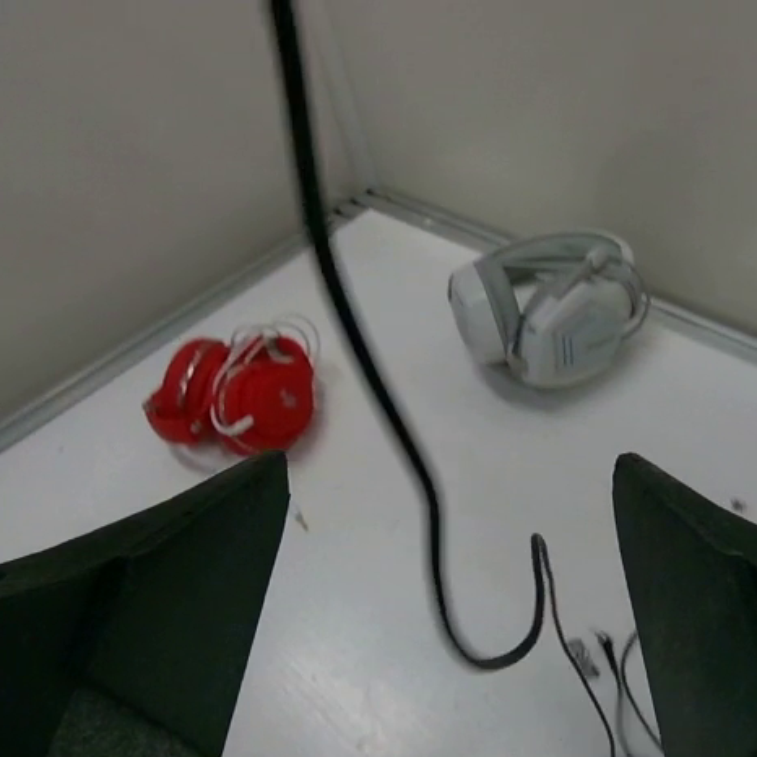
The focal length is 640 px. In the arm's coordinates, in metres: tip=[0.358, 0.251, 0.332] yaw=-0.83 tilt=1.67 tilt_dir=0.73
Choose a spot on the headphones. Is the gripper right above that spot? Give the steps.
Headphones: at (590, 301)
Where the gripper would land: below the image
Offset right in the image ~ 0.077 m
Offset up in the image ~ 0.338 m
Image right, in the arm's axes = (cos(yaw), sin(yaw)) = (cos(-0.83), sin(-0.83)) = (0.675, -0.738)
Image up, in the arm's axes = (-sin(yaw), cos(yaw)) = (0.738, 0.675)
Move = offset right * image right + offset up * image up = 0.077 * (0.675, -0.738) + 0.338 * (0.738, 0.675) = (0.301, 0.171) m
Goal = tip + move = (0.358, 0.251) + (0.301, 0.171) = (0.659, 0.422) m
Distance to move = sqrt(0.301**2 + 0.171**2) = 0.346 m
Lined up (within 0.02 m)? 0.346 >= 0.02, so no
